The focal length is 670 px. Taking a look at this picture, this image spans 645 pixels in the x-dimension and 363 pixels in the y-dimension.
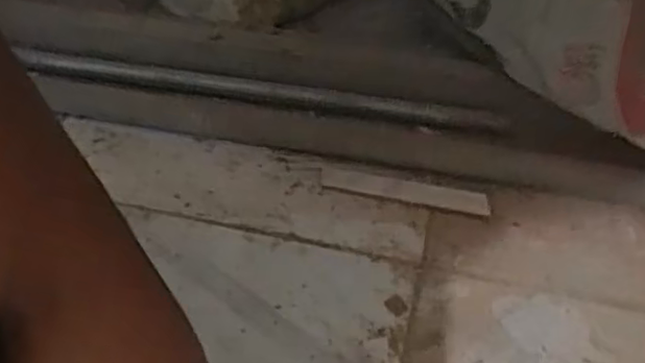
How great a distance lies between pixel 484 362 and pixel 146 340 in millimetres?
353

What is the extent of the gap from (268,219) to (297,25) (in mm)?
255

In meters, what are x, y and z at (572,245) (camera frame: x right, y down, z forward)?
(0.220, 0.056, 0.593)

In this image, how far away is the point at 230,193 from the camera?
0.646 meters

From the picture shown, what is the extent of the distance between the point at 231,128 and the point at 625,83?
0.372 meters

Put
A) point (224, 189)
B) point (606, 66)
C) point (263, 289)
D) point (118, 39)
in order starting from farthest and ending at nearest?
point (118, 39), point (224, 189), point (263, 289), point (606, 66)

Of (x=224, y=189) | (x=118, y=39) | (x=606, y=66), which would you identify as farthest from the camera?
(x=118, y=39)

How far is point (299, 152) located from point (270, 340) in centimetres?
19.8

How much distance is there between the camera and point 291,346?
553mm

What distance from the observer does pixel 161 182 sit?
0.655 meters

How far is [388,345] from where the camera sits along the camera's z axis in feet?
1.802

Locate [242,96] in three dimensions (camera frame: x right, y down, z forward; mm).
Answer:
(-85, -90, 717)

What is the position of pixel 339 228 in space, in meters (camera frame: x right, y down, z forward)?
(0.016, 0.043, 0.613)

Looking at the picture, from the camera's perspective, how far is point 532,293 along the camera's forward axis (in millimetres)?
572

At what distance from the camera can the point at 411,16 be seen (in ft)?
2.409

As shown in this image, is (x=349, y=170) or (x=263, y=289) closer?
(x=263, y=289)

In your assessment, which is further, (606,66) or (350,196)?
(350,196)

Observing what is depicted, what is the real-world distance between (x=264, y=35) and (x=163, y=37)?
0.363 feet

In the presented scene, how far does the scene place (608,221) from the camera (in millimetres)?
605

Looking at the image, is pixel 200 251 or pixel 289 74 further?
pixel 289 74

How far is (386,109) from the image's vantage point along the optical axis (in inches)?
27.08

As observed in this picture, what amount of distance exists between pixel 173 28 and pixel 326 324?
1.218 ft

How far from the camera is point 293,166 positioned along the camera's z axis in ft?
2.173
